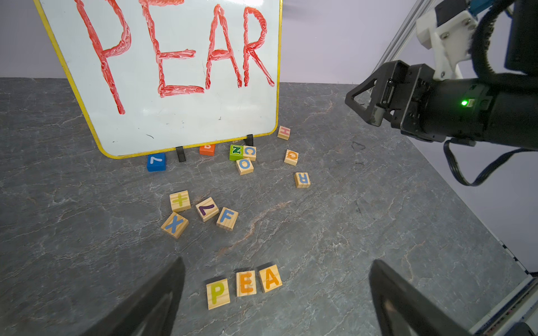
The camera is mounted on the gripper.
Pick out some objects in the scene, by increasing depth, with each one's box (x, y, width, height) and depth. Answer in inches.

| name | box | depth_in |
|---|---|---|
| wooden letter block | [206, 279, 24, 31] | 10.7 |
| wooden letter block | [236, 270, 21, 27] | 11.2 |
| wooden letter block | [259, 265, 23, 27] | 11.8 |
| wooden letter block | [161, 212, 28, 27] | 12.2 |
| whiteboard | [34, 0, 247, 158] | 12.5 |
| wooden letter block | [170, 191, 21, 22] | 13.1 |
| wooden letter block | [216, 207, 23, 24] | 13.2 |
| wooden letter block | [196, 197, 23, 25] | 13.2 |
| blue block | [147, 153, 19, 19] | 14.4 |
| wooden letter block | [236, 158, 18, 17] | 16.0 |
| wooden letter block | [200, 144, 15, 12] | 16.1 |
| green block | [229, 144, 14, 17] | 16.4 |
| wooden letter block | [294, 172, 17, 16] | 16.6 |
| wooden letter block | [243, 146, 14, 15] | 17.0 |
| wooden letter block | [284, 150, 14, 16] | 17.8 |
| wooden letter block | [277, 126, 14, 14] | 19.4 |

